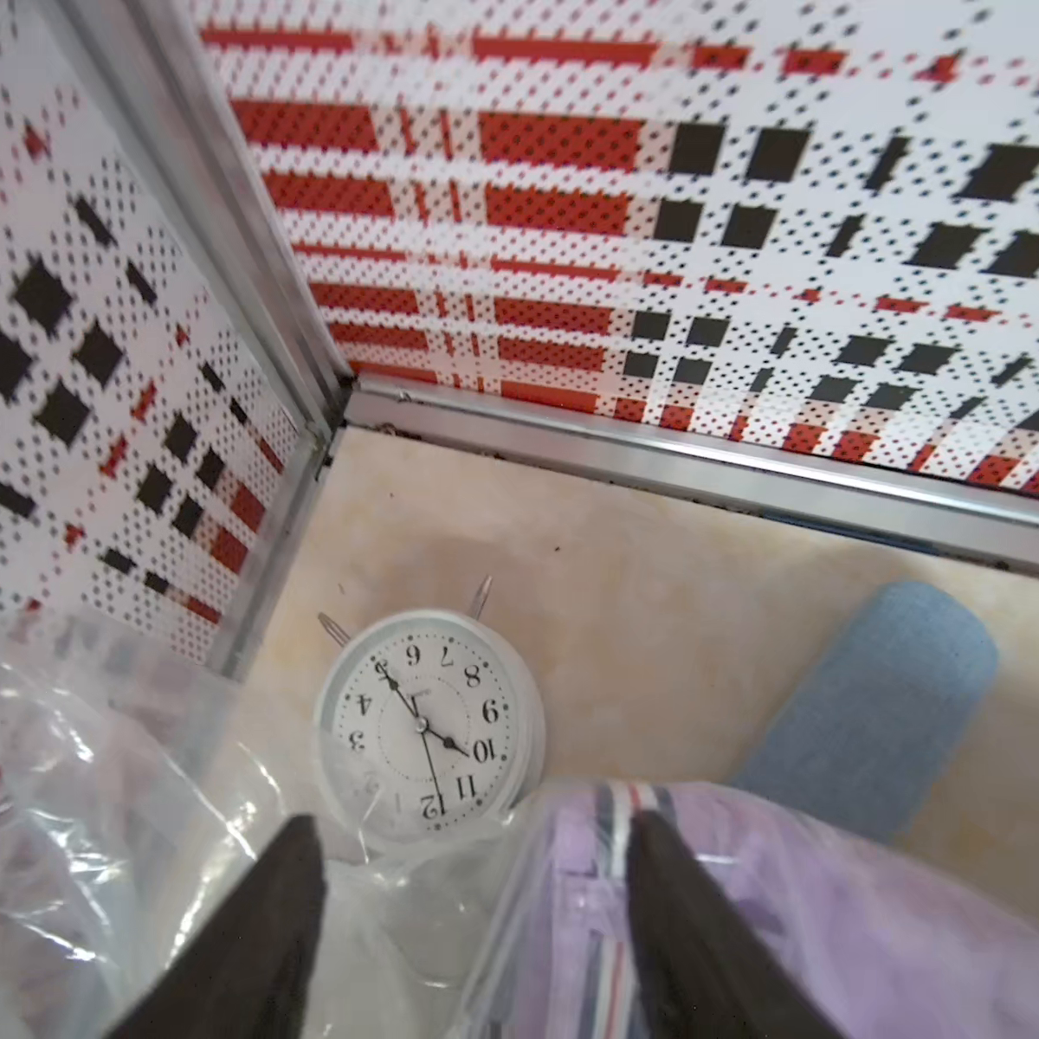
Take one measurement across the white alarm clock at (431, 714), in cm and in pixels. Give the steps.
True span ~ 10.5 cm
Edges: (319, 739), (538, 692)
Apparent span = sqrt((538 - 319)**2 + (739 - 692)**2) = 224 px
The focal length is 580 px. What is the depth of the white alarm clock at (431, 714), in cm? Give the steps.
Distance = focal length * true span / apparent span = 580 * 10.5 / 224 = 27.2 cm
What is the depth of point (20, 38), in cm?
20.8
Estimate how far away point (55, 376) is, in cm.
24.8
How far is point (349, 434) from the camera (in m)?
0.395
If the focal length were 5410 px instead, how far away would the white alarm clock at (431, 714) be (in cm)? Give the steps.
Distance = focal length * true span / apparent span = 5410 * 10.5 / 224 = 253.6 cm
